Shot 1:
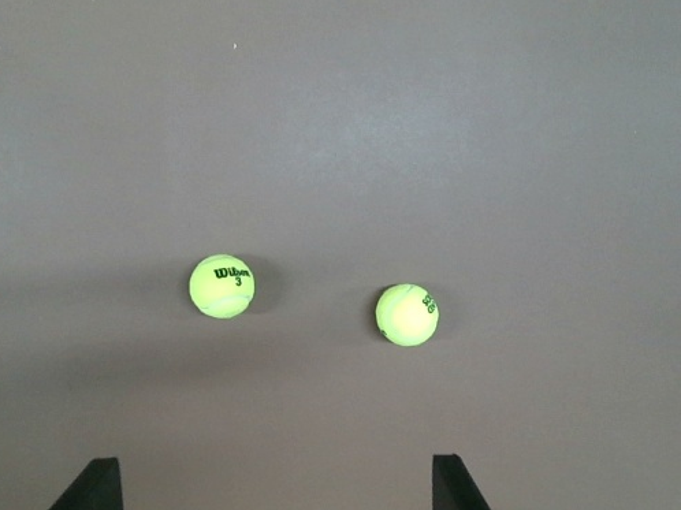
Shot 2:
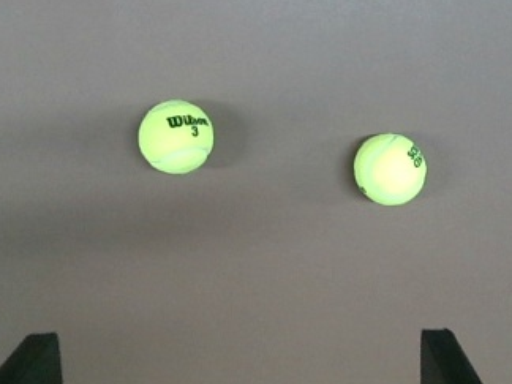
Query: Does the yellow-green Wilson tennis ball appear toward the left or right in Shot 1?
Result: Left
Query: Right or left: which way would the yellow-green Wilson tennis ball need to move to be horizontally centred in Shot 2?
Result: Left
